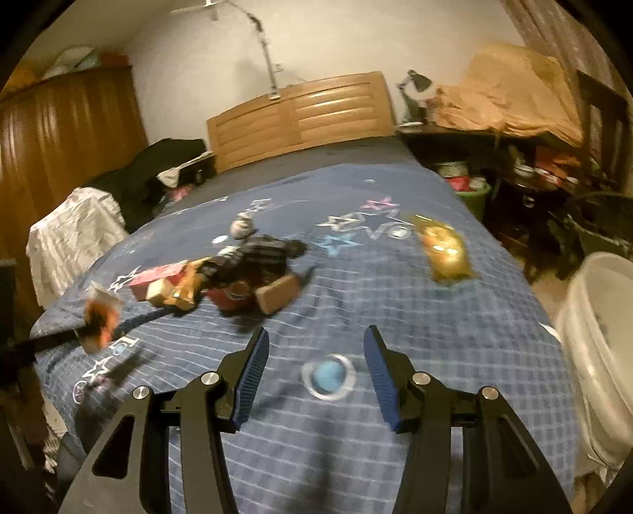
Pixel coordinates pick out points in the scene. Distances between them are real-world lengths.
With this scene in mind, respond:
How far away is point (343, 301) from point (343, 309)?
0.47 inches

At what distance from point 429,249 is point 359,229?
15.3 centimetres

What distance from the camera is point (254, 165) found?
1599 mm

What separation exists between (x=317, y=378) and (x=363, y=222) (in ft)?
0.977

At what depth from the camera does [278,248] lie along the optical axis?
0.873 feet

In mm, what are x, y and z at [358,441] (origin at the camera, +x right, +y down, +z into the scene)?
(25, 104, 119)

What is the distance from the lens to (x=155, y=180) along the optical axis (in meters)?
1.475

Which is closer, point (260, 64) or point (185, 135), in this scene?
point (260, 64)

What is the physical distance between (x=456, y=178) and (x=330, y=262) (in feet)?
3.512

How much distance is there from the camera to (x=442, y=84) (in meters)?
1.218

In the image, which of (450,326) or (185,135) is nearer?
(450,326)

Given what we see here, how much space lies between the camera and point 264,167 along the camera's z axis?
140.6 centimetres

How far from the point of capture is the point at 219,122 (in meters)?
1.690

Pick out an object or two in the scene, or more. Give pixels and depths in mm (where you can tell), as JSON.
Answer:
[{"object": "slatted wooden headboard", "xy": [301, 115], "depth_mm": 1564}, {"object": "wooden wardrobe", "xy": [67, 131]}, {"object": "pale wall", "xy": [190, 79], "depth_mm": 1462}, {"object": "bed", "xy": [396, 308], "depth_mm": 216}, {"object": "desk lamp", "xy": [415, 85], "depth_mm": 1064}]

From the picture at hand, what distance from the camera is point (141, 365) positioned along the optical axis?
23.3cm

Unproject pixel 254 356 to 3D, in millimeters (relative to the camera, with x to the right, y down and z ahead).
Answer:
(-25, 35, 92)

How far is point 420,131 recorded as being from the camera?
104.7cm
